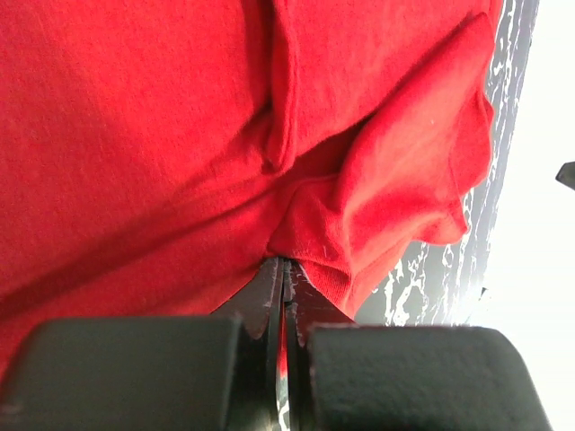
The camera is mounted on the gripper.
The surface at (160, 227) is it farther from camera than the surface at (482, 127)?
Answer:
nope
Find the depth of the surface at (57, 167). (in m)
Answer:
Its depth is about 0.08 metres.
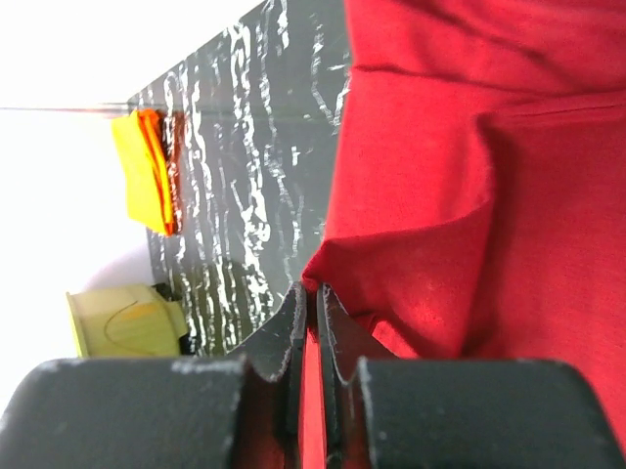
The surface at (475, 58) is it farther from camera than the surface at (75, 41)?
Answer:
nope
Find the depth of the surface at (148, 234). (in m)
Answer:
Its depth is about 0.82 metres.
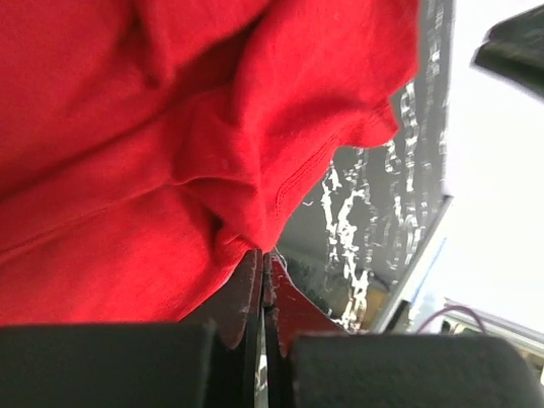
The surface at (448, 154) is it farther from camera than the surface at (314, 321)?
Answer:
yep
Find the depth of the surface at (102, 223). (in m)
Answer:
Its depth is about 0.15 metres.
